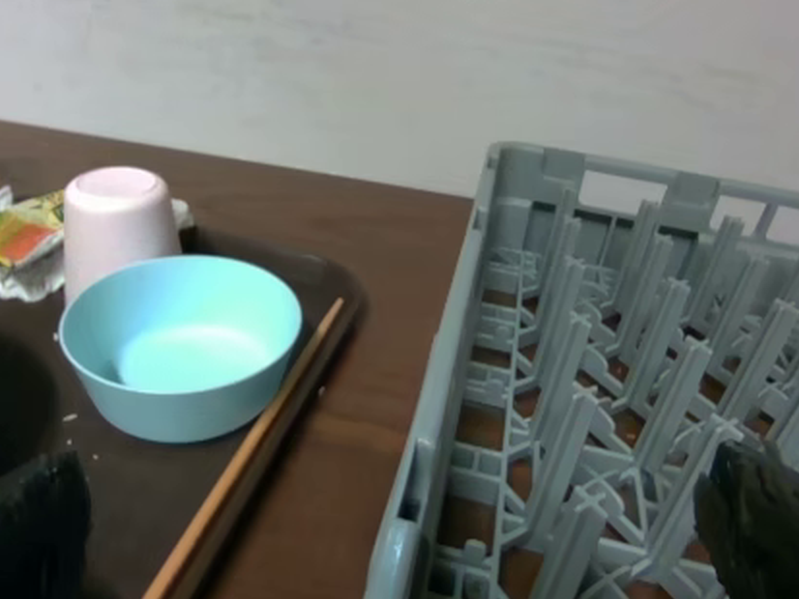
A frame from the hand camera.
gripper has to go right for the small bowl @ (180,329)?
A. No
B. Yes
A. No
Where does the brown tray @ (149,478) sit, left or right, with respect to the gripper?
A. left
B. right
A. left
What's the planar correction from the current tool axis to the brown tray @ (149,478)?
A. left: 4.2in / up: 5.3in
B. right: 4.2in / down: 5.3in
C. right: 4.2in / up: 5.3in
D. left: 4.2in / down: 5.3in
D. left: 4.2in / down: 5.3in
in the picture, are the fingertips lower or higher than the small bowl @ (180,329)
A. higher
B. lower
B. lower
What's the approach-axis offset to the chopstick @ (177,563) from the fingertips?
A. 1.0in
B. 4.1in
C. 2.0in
B. 4.1in
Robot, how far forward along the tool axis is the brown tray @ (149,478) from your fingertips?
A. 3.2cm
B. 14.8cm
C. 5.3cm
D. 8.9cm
B. 14.8cm
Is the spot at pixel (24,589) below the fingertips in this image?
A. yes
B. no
A. yes
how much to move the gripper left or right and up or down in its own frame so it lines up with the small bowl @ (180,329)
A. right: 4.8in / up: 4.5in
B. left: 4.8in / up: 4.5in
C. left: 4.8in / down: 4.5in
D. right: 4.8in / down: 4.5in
C. left: 4.8in / down: 4.5in
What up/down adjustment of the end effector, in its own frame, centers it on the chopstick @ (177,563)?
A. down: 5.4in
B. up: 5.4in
A. down: 5.4in
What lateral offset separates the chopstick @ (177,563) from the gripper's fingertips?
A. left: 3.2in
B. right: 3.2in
A. left: 3.2in
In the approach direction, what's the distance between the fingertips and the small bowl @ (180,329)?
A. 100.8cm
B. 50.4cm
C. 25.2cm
C. 25.2cm
